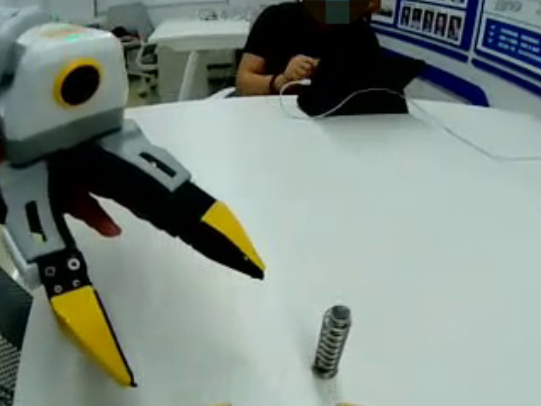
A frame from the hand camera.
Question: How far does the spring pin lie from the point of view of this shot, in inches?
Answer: 7.4

